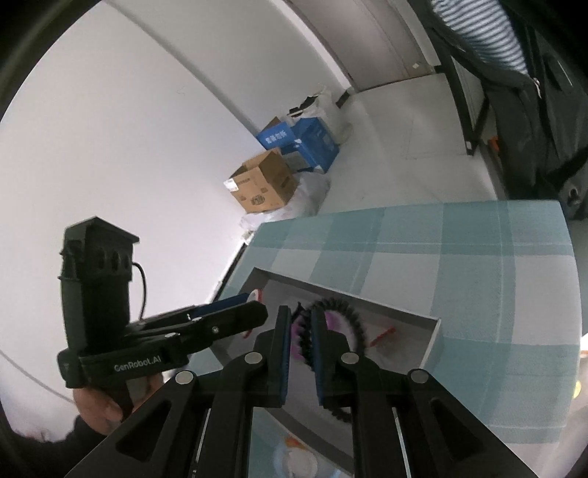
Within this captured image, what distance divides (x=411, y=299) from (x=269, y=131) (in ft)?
3.901

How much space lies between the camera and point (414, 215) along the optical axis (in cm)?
21.8

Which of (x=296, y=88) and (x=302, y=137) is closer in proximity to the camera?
(x=302, y=137)

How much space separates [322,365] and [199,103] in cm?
126.3

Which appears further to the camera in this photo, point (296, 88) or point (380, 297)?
point (296, 88)

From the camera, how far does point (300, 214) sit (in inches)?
38.28

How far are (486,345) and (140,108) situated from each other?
1.272m

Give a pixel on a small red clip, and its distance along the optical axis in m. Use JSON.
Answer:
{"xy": [382, 336], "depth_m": 0.160}

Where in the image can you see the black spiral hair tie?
[349, 316]

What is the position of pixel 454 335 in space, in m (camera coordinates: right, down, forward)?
(0.114, 0.060, 0.132)

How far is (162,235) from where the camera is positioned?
34.19 inches

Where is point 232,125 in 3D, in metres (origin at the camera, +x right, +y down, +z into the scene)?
(-0.368, -0.695, 1.044)

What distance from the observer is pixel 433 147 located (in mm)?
826

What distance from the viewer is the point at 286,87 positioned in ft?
4.289

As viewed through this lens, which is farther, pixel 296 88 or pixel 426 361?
pixel 296 88

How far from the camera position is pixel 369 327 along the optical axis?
0.173 m

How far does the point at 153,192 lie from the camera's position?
0.816 m

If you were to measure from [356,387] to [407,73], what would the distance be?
2391 mm

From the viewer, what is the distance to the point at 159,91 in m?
0.716
